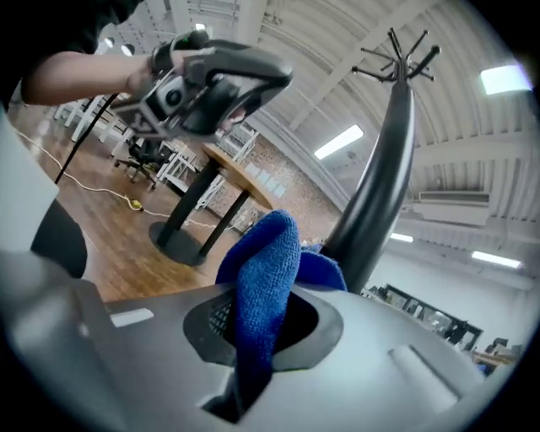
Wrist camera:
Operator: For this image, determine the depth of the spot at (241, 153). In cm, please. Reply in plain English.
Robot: Measured from the camera, the spot at (241, 153) is 247.9 cm away.
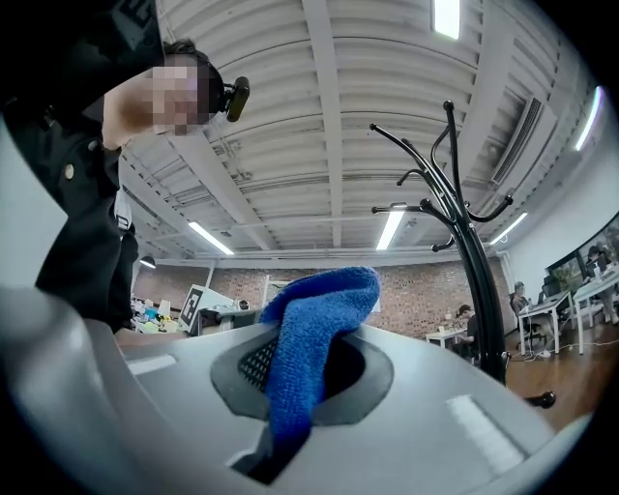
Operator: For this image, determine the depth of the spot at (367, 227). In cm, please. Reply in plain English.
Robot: Measured from the camera, the spot at (367, 227) is 304.3 cm away.
